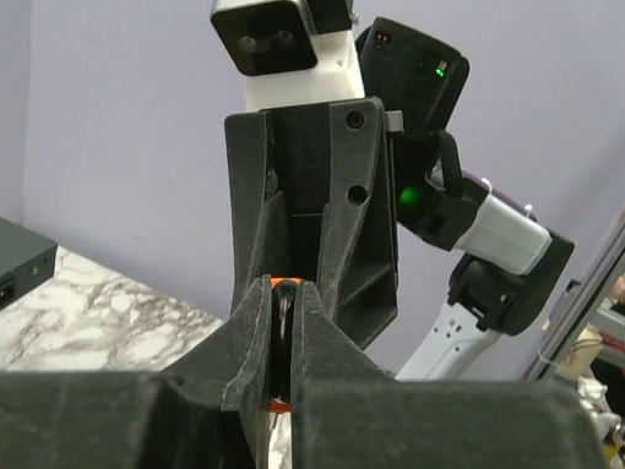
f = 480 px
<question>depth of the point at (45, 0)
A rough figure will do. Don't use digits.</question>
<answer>thirty-two inches</answer>
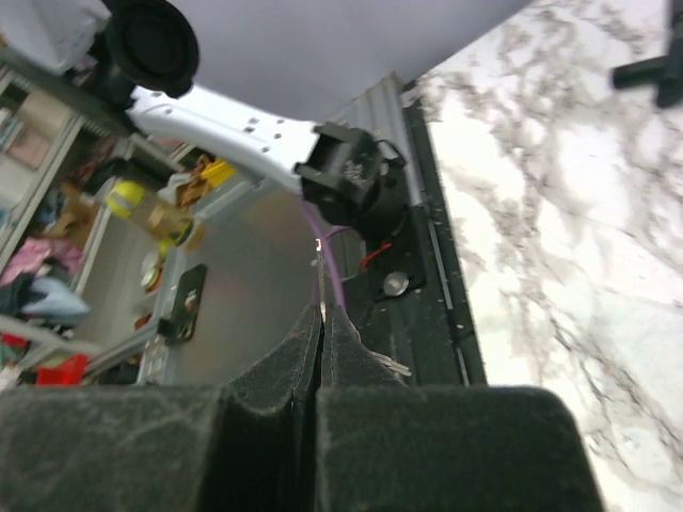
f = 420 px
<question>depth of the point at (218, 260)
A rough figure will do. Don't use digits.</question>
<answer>thirty inches</answer>
